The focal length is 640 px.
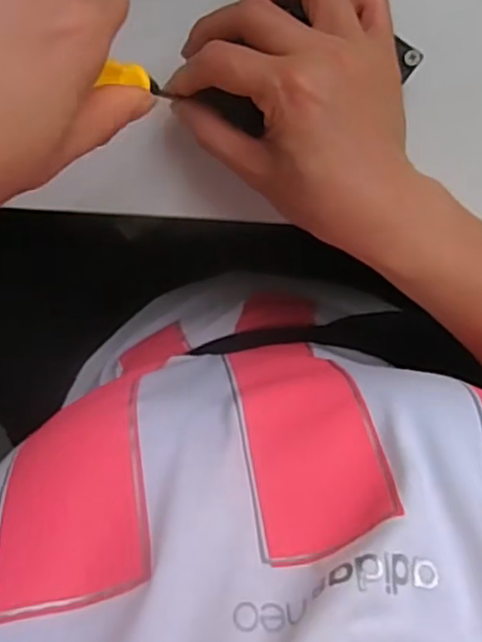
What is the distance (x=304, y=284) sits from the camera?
519 mm

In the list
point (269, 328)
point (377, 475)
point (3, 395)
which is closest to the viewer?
point (377, 475)

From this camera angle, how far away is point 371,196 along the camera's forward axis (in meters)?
0.28

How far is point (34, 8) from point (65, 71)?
0.68 inches

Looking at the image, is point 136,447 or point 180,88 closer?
point 136,447

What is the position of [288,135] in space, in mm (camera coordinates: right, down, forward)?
(20, -80, 269)

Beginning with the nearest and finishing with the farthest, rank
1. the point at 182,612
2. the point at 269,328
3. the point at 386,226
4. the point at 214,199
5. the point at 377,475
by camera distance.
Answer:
the point at 182,612 < the point at 377,475 < the point at 386,226 < the point at 214,199 < the point at 269,328

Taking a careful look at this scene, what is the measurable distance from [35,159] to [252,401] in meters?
0.16

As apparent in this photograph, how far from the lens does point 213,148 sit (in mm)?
303

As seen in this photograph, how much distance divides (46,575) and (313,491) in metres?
0.10

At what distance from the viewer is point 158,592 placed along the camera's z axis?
217 mm

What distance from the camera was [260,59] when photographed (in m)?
0.27

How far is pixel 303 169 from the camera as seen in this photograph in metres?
0.27

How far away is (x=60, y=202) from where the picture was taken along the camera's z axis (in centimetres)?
35.6

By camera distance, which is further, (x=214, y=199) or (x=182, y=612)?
(x=214, y=199)

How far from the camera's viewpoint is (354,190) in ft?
0.92

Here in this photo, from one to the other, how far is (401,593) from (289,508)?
1.94 inches

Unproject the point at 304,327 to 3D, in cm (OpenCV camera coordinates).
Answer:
(4.2, 0.3, 44.0)

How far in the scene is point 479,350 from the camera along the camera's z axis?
322 mm

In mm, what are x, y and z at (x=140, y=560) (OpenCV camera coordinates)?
(-34, 79, 230)

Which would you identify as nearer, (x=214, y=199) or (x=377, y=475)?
(x=377, y=475)

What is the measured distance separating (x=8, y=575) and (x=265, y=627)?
8.5cm
